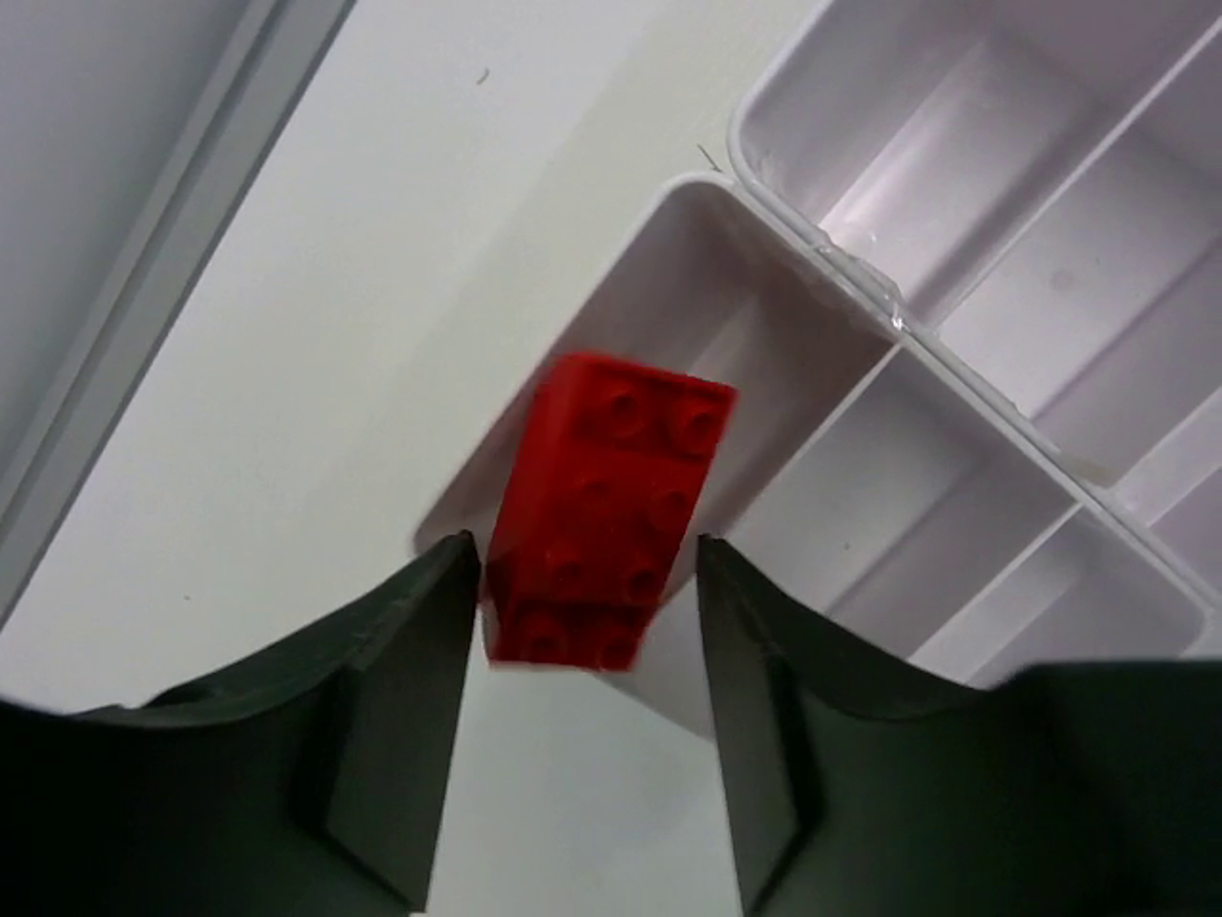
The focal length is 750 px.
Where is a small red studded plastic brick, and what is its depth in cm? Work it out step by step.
Position in the image: (621, 438)
Edge pixels: (553, 663), (643, 367)
Span in pixels = √((643 − 553)² + (663 − 367)²) = 309 px
Actual span ≈ 5.5 cm
Distance from the camera = focal length × actual span / span in pixels = 750 × 5.5 / 309 = 13.3 cm
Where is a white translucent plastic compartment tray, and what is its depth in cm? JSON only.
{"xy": [871, 482], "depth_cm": 24.9}
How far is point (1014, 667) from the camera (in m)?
0.244
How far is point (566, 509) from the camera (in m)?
0.128
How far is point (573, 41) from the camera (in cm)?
26.1
